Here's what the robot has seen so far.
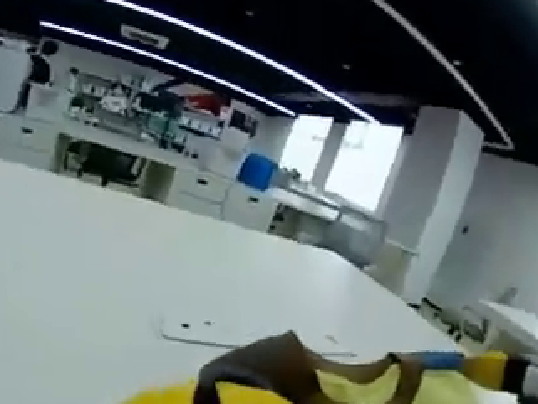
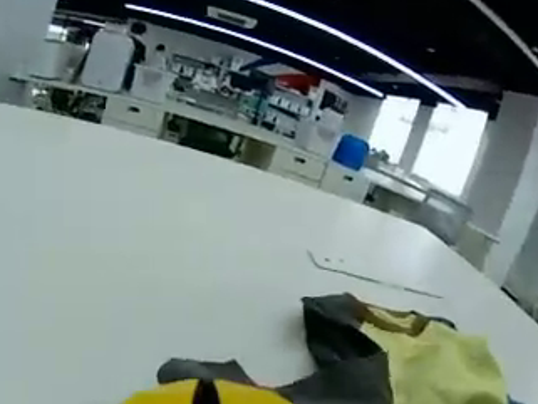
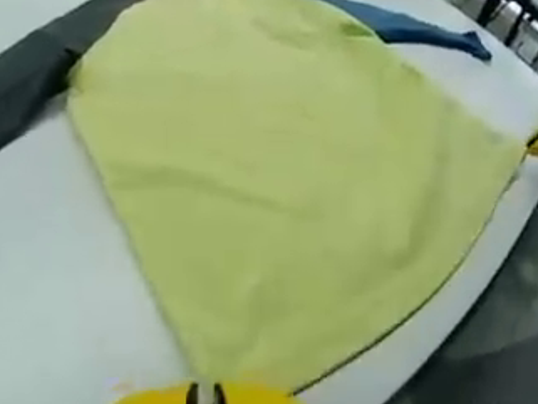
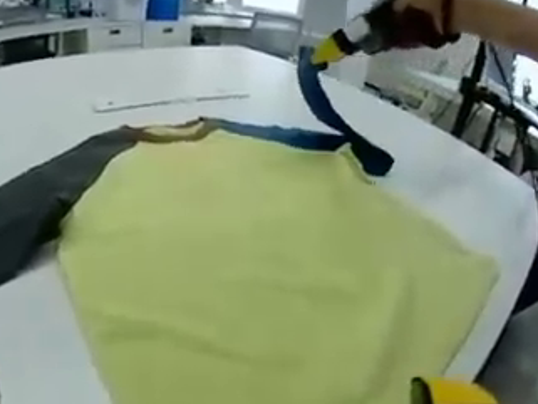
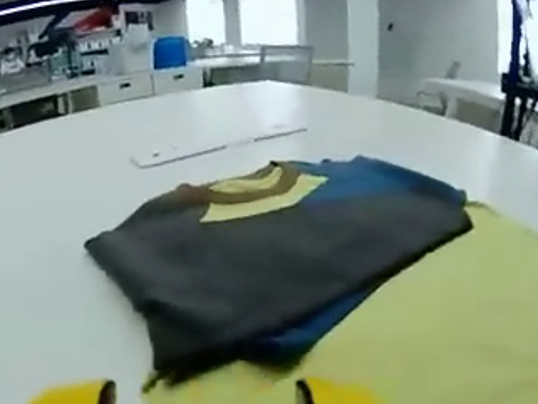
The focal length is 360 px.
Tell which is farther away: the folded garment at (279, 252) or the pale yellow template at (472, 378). The folded garment.
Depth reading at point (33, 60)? 4.29 metres.
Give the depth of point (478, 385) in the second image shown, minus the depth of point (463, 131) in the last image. -0.41 metres.
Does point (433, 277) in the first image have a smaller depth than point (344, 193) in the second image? No.
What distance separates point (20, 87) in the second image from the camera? 2.10 metres.
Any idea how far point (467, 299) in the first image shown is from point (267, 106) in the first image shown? 4.28 metres.
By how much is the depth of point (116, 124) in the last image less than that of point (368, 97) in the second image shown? 5.78 metres.
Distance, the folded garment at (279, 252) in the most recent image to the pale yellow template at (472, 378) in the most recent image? 0.16 metres.
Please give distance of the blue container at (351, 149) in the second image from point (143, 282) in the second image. 2.52 metres.
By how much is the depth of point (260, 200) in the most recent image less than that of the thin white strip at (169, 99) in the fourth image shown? 0.26 metres.
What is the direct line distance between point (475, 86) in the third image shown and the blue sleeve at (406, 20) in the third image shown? 0.13 metres.
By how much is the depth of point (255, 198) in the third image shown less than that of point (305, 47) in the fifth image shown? 2.50 metres.
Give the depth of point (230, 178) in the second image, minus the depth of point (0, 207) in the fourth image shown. 0.57 metres.
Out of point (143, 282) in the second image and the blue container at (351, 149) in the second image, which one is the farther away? The blue container at (351, 149) in the second image.
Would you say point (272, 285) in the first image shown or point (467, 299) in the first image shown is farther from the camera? Point (467, 299) in the first image shown.
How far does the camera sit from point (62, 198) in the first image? 0.61 metres.
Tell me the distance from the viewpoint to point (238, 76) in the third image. 0.26 metres.
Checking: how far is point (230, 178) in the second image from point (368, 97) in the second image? 6.29 metres.
